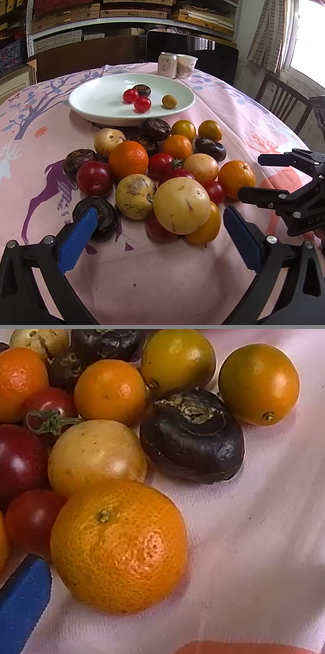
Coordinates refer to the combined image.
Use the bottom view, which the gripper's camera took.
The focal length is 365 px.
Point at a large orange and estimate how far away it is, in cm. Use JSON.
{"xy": [120, 546], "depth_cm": 10.3}
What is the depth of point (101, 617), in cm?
12.1
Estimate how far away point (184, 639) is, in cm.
11.2
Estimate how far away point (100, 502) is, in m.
0.11
